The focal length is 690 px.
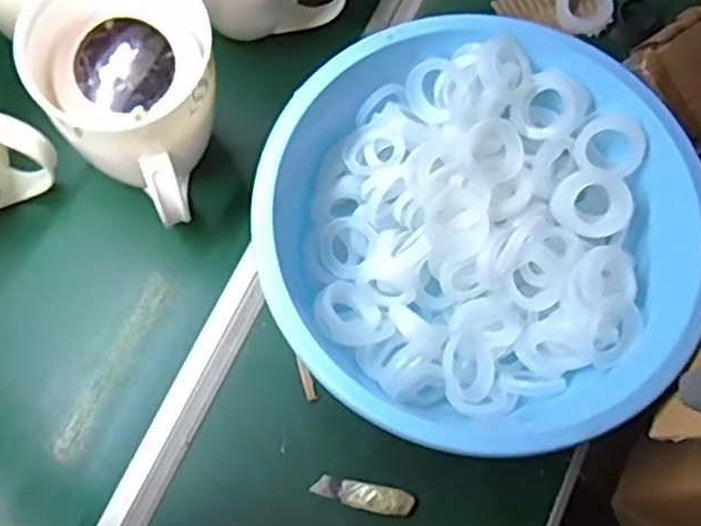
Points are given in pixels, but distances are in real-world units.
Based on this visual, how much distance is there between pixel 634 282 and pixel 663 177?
0.327 ft

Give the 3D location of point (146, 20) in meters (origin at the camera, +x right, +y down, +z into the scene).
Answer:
(-0.171, -0.200, 0.580)

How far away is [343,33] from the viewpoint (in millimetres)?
790

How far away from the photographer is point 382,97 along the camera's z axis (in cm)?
65.8

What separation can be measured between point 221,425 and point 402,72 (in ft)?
1.201

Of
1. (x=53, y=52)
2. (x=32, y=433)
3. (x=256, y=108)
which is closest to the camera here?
(x=53, y=52)

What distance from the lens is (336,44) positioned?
79.0 centimetres

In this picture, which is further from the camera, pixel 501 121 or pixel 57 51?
pixel 501 121

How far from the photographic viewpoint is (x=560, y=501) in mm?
637

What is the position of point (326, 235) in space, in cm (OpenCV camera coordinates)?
(-2.5, -2.5, 66.9)

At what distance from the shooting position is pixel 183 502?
0.601m

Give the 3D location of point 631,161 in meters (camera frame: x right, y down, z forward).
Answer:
(0.252, -0.090, 0.656)

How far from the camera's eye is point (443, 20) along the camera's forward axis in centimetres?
62.5

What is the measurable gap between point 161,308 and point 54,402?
0.540 feet

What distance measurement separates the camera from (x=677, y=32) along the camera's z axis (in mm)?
783

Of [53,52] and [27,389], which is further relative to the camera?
[27,389]

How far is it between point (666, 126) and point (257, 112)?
0.407m

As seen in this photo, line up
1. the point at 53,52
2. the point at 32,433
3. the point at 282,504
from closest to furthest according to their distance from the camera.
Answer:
the point at 53,52 < the point at 282,504 < the point at 32,433

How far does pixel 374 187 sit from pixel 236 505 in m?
0.315

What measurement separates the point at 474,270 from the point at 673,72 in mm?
330

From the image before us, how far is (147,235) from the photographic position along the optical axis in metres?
0.729

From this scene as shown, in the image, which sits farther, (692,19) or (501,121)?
(692,19)

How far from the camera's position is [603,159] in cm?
67.7
